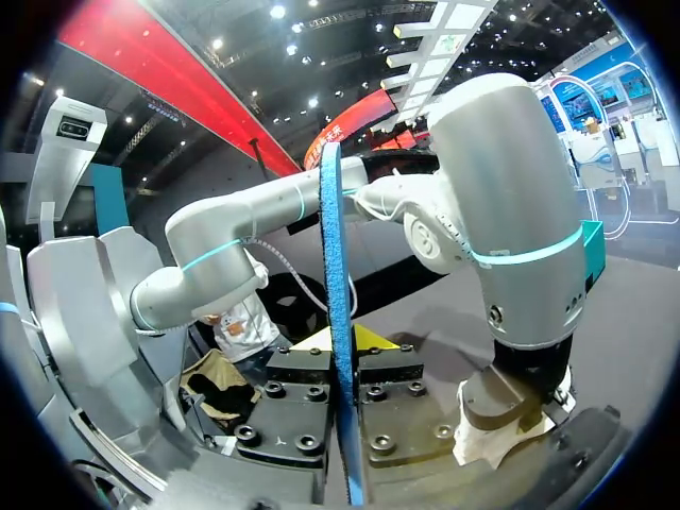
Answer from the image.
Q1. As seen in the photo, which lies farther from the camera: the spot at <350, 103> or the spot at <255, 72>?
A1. spot at <350, 103>

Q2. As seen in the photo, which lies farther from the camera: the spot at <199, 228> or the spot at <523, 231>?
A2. spot at <199, 228>

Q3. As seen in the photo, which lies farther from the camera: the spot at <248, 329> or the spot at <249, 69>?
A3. spot at <249, 69>

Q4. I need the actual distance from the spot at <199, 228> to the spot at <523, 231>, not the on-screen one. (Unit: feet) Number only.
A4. 1.3

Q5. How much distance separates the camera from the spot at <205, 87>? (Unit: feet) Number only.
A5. 11.5

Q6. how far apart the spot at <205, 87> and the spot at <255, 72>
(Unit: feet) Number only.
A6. 4.2

